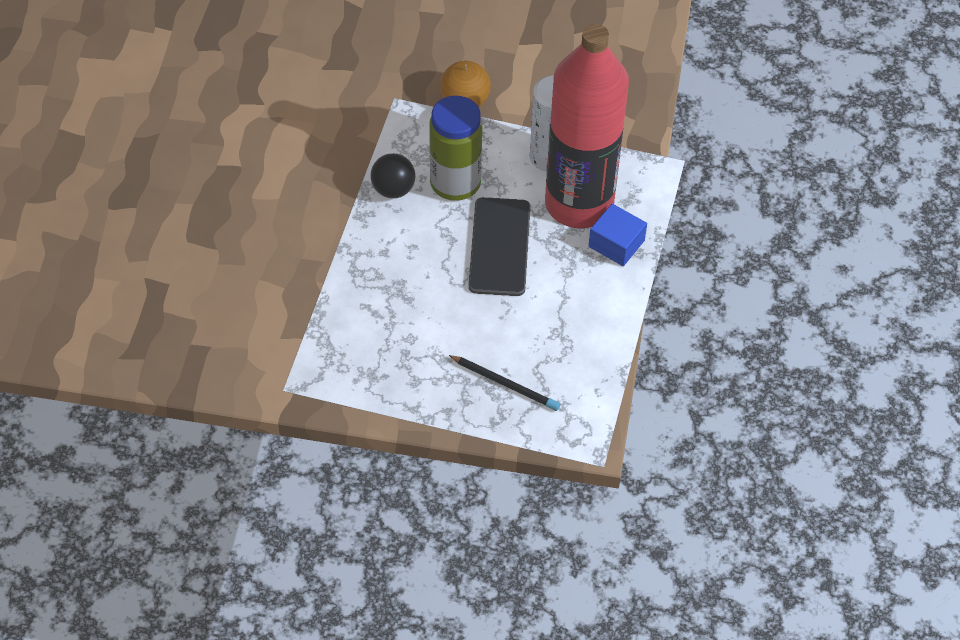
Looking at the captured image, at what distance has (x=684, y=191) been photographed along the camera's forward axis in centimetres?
324.1

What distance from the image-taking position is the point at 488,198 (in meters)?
2.42

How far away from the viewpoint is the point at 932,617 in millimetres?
2811

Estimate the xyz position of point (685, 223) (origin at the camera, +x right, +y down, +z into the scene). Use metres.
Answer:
(0.343, -0.161, 3.203)

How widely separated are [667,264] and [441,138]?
0.91m

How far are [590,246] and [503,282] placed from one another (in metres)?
0.12

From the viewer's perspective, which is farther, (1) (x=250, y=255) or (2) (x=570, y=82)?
(1) (x=250, y=255)

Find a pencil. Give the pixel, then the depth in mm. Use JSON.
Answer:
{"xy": [507, 382], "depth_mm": 2268}

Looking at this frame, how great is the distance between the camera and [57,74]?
253.5 cm

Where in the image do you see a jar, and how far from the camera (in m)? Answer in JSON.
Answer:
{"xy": [455, 148], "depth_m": 2.335}

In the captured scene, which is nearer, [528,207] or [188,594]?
[528,207]

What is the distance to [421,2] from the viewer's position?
261.7 cm

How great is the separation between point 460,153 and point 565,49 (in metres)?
0.31

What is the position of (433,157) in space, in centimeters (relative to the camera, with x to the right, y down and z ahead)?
(-5.7, -20.1, 237.4)

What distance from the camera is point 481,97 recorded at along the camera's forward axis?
2477mm

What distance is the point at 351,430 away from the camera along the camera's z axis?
2241 mm

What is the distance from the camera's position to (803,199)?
323.5 centimetres

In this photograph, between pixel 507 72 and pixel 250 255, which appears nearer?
pixel 250 255

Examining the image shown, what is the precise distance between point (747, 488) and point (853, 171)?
656 millimetres
